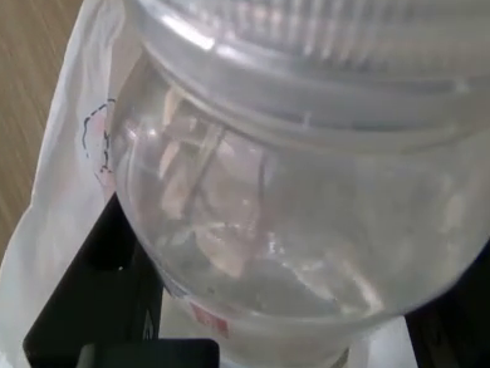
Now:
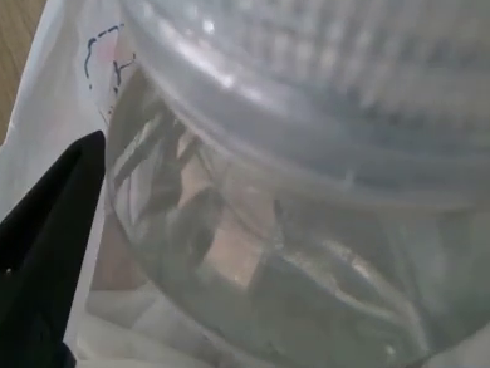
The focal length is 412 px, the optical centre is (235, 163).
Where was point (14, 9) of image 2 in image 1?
[18, 79]
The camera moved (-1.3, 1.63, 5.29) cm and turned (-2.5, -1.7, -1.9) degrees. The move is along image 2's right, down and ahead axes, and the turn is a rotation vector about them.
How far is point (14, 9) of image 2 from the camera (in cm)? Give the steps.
In image 1: (18, 79)
Lens distortion: small
Corrected for the turn = (18, 79) rotated by (2.5, 1.7, 1.9) degrees = (34, 55)
Disparity in y = 55 - 9 = 46 px
Pixels from centre = 55 - 163 = -108 px
Depth = (focal length * move down - pixels from centre * move ahead) / disparity = (412 * 1.63 - (-108) * 5.29) / 46 = (671.56 - (-571.32)) / 46 = 1242.88 / 46 = 27.0 cm
